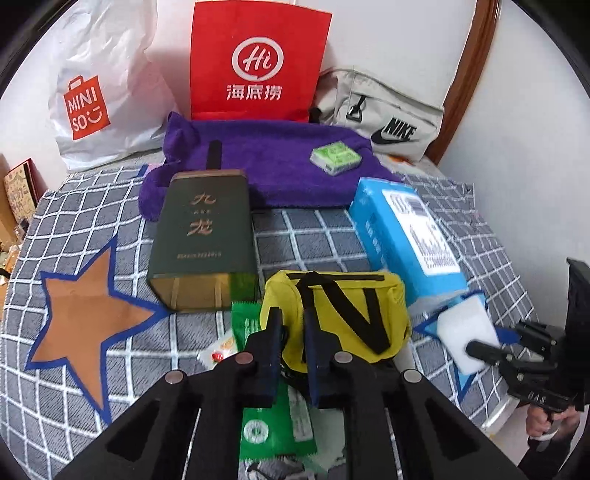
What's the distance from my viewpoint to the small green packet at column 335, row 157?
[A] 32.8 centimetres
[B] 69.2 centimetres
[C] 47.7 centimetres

[A]

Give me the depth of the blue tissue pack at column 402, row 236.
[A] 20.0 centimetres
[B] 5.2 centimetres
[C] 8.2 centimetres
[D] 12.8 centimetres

[A]

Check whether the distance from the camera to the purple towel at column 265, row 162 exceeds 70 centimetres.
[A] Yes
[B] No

[B]

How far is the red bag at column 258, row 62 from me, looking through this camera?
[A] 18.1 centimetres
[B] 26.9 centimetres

[B]

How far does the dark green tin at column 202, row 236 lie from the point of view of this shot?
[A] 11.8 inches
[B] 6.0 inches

[B]

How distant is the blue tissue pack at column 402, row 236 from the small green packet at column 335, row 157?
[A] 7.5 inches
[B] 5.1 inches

[A]

